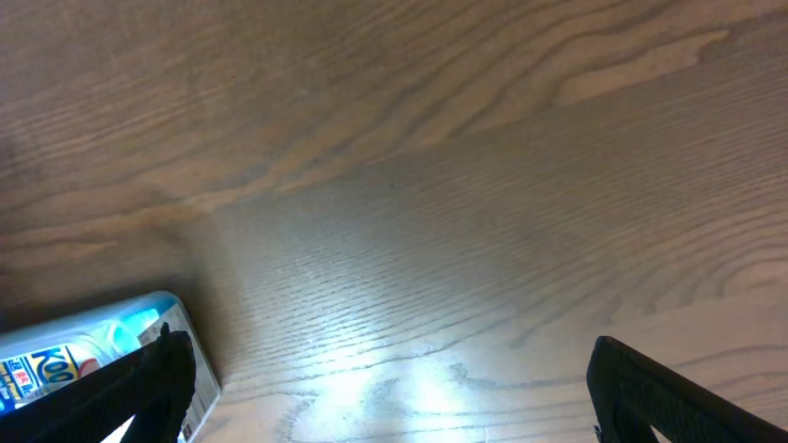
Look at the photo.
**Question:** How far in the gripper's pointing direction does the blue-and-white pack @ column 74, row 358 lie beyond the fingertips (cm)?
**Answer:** The blue-and-white pack @ column 74, row 358: 16.6 cm.

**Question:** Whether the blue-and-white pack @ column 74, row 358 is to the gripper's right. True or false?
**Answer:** false

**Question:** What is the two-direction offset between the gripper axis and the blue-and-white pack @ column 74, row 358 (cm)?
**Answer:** Move the gripper 25.1 cm left and 15.9 cm down.

